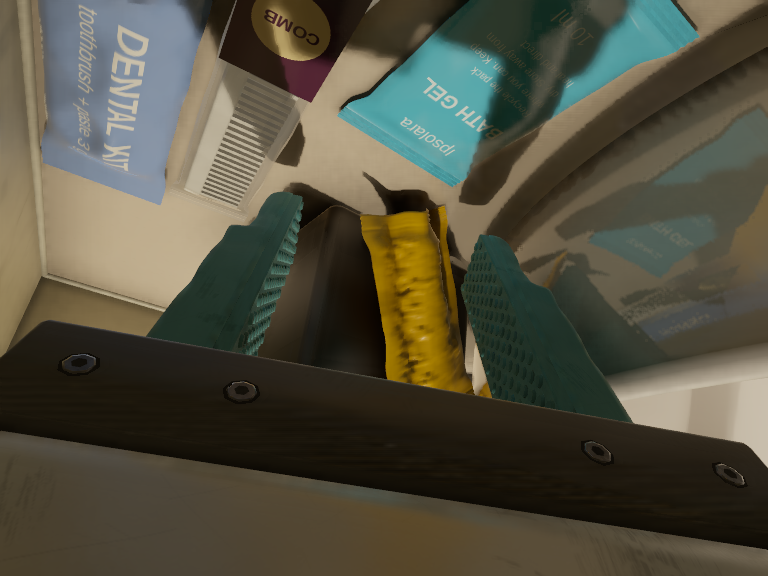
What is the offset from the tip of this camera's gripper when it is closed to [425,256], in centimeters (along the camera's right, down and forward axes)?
(1.6, 0.3, 1.5)

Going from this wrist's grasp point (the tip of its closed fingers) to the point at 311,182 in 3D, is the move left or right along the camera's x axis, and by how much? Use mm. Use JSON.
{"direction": "left", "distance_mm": 30}

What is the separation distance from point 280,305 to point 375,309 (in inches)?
1.70

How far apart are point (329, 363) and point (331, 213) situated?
0.06 meters

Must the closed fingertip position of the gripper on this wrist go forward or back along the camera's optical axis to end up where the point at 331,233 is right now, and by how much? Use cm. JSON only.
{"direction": "forward", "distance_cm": 2.5}

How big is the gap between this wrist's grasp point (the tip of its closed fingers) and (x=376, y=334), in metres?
0.04

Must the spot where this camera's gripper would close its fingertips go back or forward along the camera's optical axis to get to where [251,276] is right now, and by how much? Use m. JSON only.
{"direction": "back", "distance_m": 0.066}

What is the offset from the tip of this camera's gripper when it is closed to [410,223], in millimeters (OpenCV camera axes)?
(10, -10, 14)

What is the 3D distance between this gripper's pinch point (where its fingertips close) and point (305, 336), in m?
0.04

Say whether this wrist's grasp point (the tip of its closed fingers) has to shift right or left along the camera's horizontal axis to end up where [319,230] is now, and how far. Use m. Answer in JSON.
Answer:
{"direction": "left", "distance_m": 0.028}

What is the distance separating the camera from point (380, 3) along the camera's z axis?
0.13m

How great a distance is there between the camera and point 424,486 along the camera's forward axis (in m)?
0.06

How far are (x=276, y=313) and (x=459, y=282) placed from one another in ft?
0.29

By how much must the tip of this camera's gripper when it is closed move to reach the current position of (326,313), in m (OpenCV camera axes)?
(-0.023, 0.025, 0.011)

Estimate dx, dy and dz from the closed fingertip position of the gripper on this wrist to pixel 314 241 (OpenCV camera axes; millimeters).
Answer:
(-30, -4, 32)

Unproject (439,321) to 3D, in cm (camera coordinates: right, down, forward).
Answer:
(2.2, 1.3, 20.5)

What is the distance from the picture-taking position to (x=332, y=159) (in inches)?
7.55

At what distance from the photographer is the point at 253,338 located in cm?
11.5

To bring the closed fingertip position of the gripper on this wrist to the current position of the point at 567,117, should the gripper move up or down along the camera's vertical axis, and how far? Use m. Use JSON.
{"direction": "up", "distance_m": 0.038}

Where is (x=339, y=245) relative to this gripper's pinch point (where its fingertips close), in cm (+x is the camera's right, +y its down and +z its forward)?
(-1.9, -0.2, 2.4)
